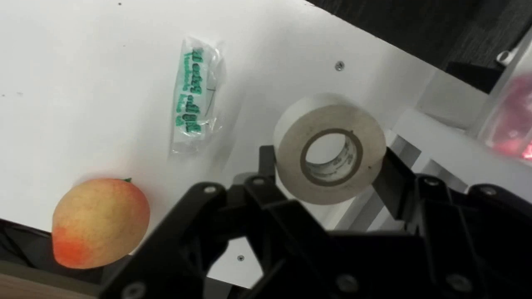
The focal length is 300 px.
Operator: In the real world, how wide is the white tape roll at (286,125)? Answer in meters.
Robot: 0.057m wide.
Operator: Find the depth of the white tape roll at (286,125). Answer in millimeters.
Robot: It's 155mm away.
